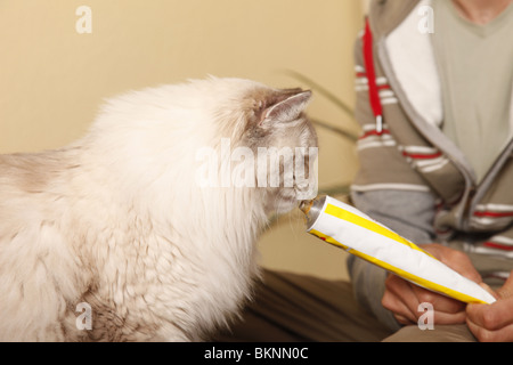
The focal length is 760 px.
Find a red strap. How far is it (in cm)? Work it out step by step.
Pixel: (372, 76)
Endpoints: (365, 21), (379, 132)
Size in pixels = √((379 - 365)² + (132 - 21)²) = 112 px
Actual size ≈ 10.9 cm
Distance from the camera = focal length × actual size / size in pixels = 760 × 10.9 / 112 = 74.0 cm
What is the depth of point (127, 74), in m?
0.60
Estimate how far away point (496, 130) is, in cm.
69.0
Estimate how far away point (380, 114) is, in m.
0.74
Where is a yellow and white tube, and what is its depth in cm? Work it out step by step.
Pixel: (387, 249)
Endpoints: (300, 205), (491, 301)
Size in pixels = √((491 - 300)² + (301 - 205)²) = 214 px
Actual size ≈ 15.1 cm
Distance from the camera = focal length × actual size / size in pixels = 760 × 15.1 / 214 = 53.6 cm
